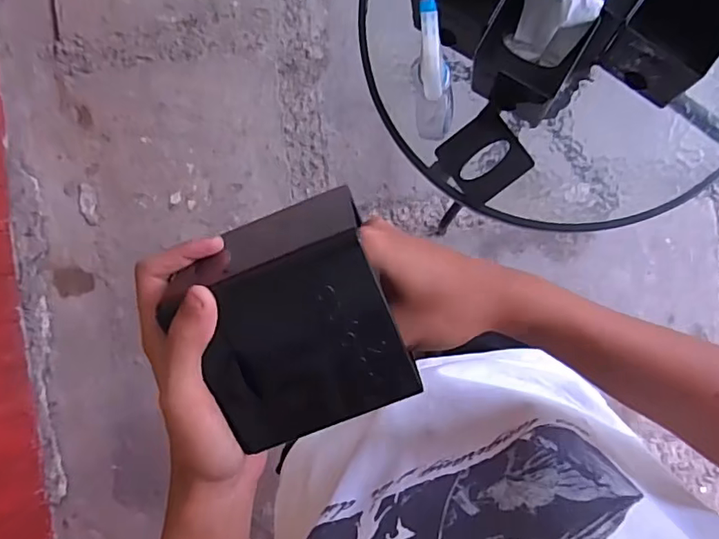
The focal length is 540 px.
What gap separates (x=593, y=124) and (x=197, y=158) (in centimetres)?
113.2

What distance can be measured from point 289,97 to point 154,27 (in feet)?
1.394

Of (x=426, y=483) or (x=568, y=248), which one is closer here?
(x=426, y=483)

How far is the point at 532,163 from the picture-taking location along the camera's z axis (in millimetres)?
741

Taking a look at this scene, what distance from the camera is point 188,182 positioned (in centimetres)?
156.7

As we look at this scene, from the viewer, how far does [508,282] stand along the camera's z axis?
12.51 inches

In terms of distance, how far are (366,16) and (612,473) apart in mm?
711

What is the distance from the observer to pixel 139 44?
1.598 meters

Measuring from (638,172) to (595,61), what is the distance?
0.162 meters

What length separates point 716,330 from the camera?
4.414 ft

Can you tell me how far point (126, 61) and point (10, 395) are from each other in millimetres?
956

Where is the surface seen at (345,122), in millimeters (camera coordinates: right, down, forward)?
(-33, -394, 1509)

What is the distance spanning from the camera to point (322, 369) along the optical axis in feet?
0.994

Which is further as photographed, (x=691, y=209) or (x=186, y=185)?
(x=186, y=185)

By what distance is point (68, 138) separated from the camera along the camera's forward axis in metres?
1.616

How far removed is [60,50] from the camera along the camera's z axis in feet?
5.322

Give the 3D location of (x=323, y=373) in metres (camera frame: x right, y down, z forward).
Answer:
(-0.019, 0.059, 0.304)

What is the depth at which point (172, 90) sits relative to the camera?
5.219 feet

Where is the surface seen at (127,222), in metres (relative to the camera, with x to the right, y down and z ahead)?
(-0.648, -0.127, 1.604)

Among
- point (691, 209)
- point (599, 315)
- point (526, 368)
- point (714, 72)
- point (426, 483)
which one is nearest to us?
point (599, 315)

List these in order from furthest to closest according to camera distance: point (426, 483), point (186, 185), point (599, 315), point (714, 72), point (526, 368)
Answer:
point (186, 185)
point (714, 72)
point (526, 368)
point (426, 483)
point (599, 315)

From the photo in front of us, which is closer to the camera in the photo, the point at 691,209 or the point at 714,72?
the point at 714,72

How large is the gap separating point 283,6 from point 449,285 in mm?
1450
